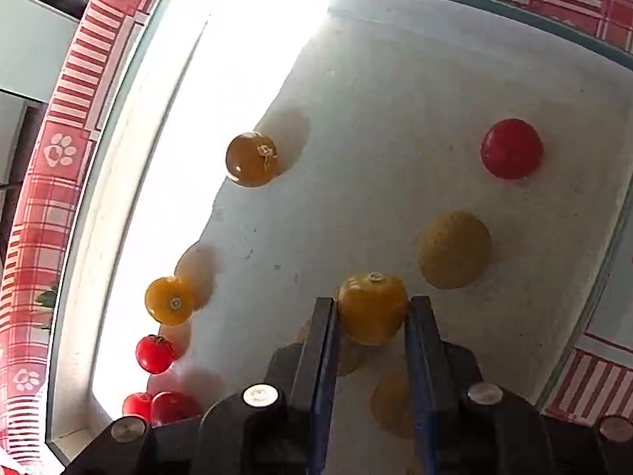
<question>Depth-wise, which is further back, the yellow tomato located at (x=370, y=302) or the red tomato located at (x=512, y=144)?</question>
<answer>The red tomato</answer>
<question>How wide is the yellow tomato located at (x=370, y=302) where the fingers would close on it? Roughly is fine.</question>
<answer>2 centimetres</answer>
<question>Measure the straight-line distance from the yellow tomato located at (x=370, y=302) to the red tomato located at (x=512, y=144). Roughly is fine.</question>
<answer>7 centimetres</answer>
